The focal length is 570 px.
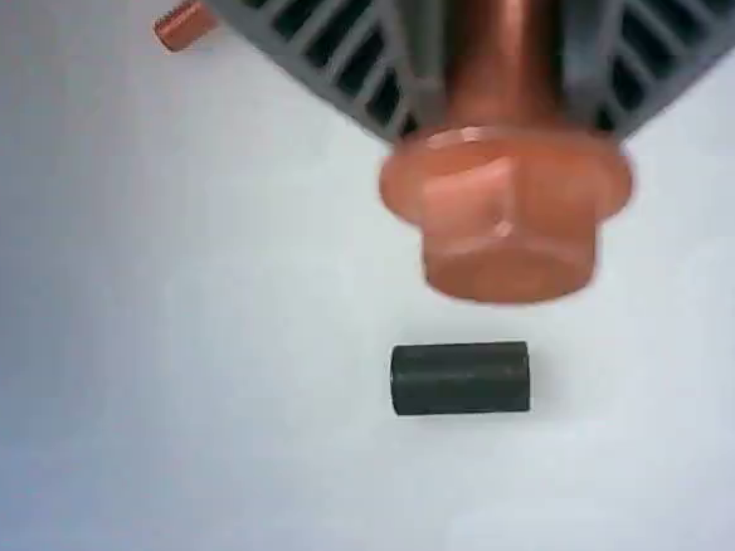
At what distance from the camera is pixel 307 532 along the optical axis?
29.3 cm

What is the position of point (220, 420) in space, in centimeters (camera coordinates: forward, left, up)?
(30.3, 7.8, -7.8)

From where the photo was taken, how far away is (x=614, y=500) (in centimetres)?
30.5

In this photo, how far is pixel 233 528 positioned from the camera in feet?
0.957

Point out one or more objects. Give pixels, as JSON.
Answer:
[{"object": "bolt", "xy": [501, 214]}, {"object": "sleeve", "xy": [460, 379]}]

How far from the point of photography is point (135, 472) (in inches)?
11.62

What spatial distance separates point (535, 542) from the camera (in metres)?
0.297

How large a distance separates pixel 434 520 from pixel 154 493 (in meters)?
0.146

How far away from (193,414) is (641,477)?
0.792 feet

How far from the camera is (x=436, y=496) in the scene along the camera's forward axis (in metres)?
0.300

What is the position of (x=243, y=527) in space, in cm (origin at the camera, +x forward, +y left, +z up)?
(29.2, 6.4, -13.0)

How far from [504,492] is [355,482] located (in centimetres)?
7.8

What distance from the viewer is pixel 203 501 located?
0.294 meters

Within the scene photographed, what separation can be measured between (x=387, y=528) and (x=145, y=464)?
0.130 meters

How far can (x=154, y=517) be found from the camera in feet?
0.955
